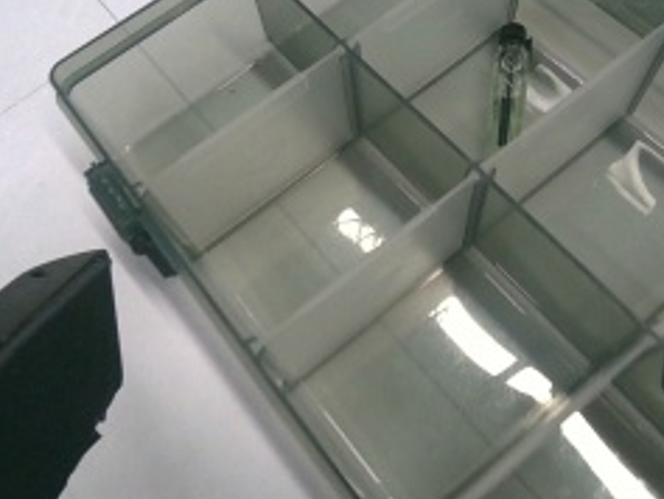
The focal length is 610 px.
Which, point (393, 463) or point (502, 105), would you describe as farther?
point (502, 105)

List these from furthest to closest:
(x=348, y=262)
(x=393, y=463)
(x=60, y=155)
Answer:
(x=60, y=155), (x=348, y=262), (x=393, y=463)

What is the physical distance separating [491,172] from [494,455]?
7.0 cm

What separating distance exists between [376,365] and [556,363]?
46 mm

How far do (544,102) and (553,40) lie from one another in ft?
0.078

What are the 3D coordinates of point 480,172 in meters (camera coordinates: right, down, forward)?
(0.033, -0.017, 0.133)

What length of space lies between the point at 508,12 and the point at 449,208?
89 mm

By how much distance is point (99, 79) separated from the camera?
165 mm

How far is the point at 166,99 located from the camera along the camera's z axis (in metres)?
0.190

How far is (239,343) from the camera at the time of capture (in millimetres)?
125

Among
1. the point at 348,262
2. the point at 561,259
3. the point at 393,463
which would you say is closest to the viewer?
the point at 561,259

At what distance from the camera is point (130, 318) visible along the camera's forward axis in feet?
0.578

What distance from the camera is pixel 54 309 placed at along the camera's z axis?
0.074 m

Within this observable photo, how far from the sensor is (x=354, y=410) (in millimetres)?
157

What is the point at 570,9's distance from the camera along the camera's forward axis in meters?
0.197

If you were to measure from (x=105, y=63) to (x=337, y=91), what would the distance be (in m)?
0.063

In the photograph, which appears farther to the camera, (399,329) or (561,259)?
(399,329)

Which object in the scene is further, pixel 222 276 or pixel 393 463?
pixel 222 276

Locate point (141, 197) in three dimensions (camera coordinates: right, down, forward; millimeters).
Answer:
(-44, -12, 142)

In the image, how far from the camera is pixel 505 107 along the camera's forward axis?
0.610ft

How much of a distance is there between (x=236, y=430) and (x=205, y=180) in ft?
0.216

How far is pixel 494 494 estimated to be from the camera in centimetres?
14.5

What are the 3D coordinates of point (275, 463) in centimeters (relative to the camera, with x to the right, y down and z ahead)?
(-1.4, 5.5, 15.6)
